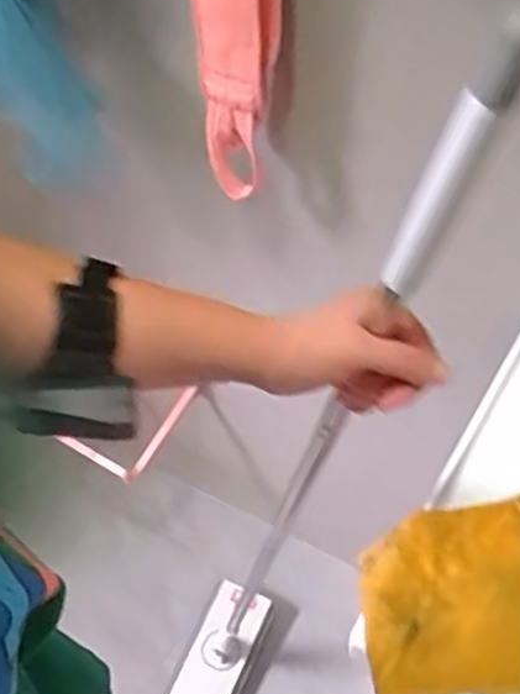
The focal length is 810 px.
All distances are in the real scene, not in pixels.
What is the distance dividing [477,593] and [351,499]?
2.420 feet

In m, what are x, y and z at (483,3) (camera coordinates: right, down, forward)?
(0.186, -0.280, 0.691)

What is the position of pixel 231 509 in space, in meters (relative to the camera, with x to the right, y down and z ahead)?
(-0.055, 0.322, 1.573)

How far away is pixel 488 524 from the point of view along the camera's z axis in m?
0.672

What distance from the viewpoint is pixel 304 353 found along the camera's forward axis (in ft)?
1.644

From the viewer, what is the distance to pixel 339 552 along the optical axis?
147.9cm

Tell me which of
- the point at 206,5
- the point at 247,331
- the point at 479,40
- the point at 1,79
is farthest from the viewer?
the point at 1,79

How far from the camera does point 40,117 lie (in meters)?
0.929

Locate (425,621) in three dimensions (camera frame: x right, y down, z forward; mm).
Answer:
(133, 222, 620)

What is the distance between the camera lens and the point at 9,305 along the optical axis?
1.576ft

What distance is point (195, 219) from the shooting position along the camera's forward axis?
1.215 metres

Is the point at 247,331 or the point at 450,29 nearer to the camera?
the point at 247,331

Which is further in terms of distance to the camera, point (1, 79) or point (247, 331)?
point (1, 79)

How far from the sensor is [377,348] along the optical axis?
1.616 ft

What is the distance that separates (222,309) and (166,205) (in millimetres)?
744

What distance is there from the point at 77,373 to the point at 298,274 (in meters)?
0.693

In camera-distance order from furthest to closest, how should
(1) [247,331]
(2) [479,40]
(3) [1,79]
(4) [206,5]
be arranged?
(3) [1,79] → (4) [206,5] → (2) [479,40] → (1) [247,331]

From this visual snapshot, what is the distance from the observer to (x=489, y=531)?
668 millimetres

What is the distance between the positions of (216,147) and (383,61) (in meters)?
0.201

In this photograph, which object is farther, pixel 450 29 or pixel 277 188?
pixel 277 188

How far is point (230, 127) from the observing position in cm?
89.2

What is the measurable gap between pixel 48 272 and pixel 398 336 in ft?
0.688

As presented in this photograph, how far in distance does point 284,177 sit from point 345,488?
1.911 ft
